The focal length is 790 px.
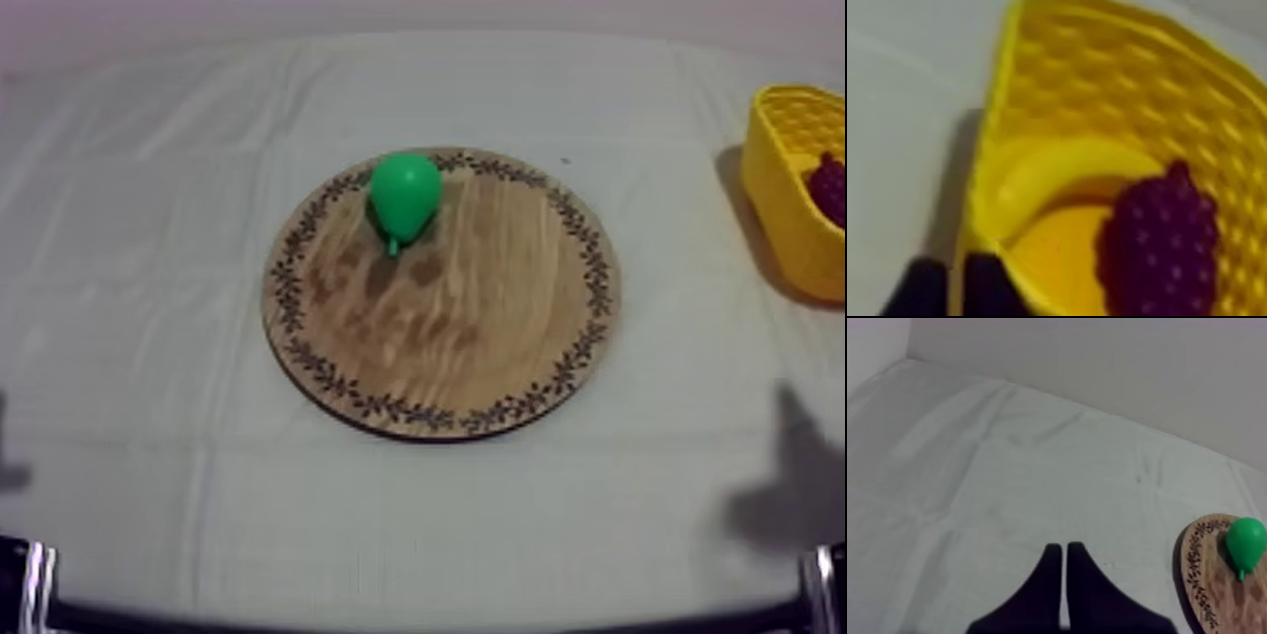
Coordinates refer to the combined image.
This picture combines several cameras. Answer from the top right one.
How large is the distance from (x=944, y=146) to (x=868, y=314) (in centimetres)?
12.7

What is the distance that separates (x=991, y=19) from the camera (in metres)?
0.551

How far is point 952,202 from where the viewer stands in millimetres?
429

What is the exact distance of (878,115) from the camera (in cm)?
44.8

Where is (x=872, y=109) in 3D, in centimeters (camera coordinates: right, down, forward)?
(-10.8, -2.8, 44.9)

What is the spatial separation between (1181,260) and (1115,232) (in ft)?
0.135

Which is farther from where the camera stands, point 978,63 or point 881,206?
point 978,63

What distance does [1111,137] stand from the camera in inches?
18.38

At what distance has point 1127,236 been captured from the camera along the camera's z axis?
1.367ft

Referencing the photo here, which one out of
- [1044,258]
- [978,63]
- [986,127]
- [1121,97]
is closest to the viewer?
[986,127]

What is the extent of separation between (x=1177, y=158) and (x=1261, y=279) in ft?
0.331

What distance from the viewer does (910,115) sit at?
0.458 meters

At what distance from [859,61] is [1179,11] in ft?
1.030

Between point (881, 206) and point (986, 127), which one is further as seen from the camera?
point (881, 206)

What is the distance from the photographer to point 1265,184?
0.433m

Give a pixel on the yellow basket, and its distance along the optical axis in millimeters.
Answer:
[1232, 155], 457 millimeters

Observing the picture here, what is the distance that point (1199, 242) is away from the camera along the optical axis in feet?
1.358

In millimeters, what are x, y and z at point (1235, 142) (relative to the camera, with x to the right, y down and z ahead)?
(106, -9, 456)
